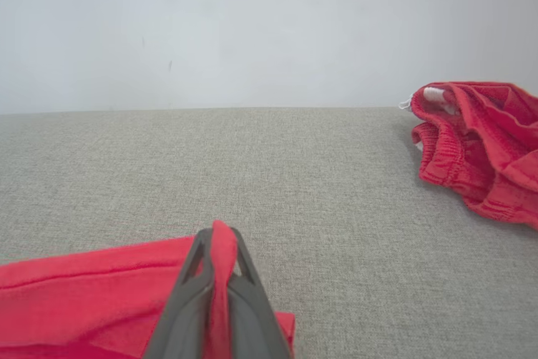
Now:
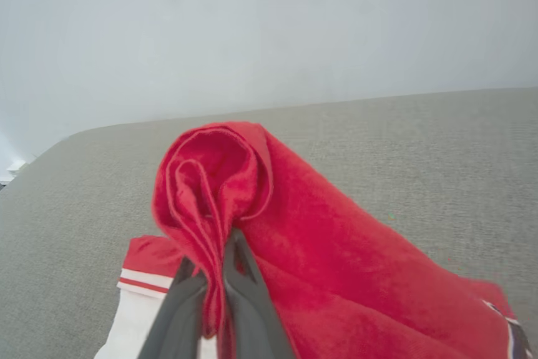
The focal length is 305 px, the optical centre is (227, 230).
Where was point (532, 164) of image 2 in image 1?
[262, 176]
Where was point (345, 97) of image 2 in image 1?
[167, 108]
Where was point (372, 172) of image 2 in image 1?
[121, 179]
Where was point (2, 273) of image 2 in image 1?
out of view
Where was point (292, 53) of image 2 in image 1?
[108, 55]
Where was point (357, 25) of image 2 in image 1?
[168, 36]
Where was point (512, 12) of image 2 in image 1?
[298, 44]
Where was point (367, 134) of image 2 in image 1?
[139, 141]
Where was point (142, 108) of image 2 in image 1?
out of view
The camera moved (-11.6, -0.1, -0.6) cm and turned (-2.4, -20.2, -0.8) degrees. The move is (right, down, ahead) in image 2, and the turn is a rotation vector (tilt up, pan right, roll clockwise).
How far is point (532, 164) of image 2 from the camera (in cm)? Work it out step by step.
Same point in image 1: (262, 176)
Lens distortion: too large to triangulate
Depth ≈ 21.0 cm
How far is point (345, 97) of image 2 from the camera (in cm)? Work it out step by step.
Same point in image 1: (167, 108)
Lens distortion: small
With the camera's turn undone = (167, 108) rotated by (2.4, 20.2, 0.8) degrees = (277, 93)
Disparity in x = 277 - 345 = -68 px
Pixels from centre = 277 - 227 = 50 px
Depth = (focal length · move right - pixels from centre · move ahead) / disparity = (305 · (-11.6) - 50 · (-0.6)) / (-68) = (-3538 - (-30)) / (-68) = -3508 / (-68) = 51.6 cm
